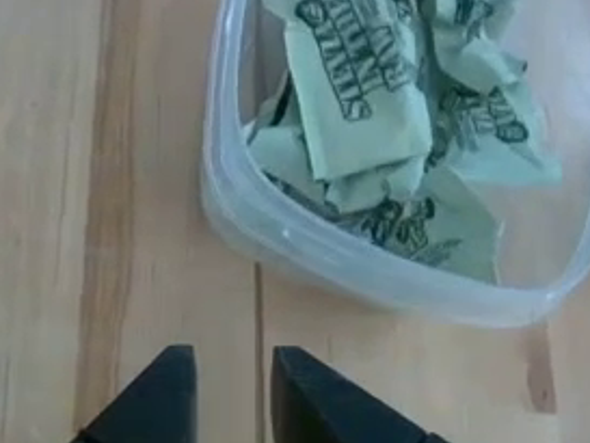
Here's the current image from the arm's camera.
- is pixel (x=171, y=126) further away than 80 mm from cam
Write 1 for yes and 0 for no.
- 1
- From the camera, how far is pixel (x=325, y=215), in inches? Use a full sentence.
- In camera coordinates, pixel (x=325, y=215) has a depth of 7.3 in.
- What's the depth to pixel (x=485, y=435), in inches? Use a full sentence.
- Measured from the camera, pixel (x=485, y=435) is 7.5 in away.
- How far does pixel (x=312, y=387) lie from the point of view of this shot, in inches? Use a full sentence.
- Pixel (x=312, y=387) appears at a camera distance of 3.5 in.
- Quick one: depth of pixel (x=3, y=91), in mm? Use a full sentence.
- The distance from the camera to pixel (x=3, y=91) is 169 mm.
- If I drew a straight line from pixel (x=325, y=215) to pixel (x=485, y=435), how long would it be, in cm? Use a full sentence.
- The actual distance between pixel (x=325, y=215) and pixel (x=485, y=435) is close to 7.2 cm.
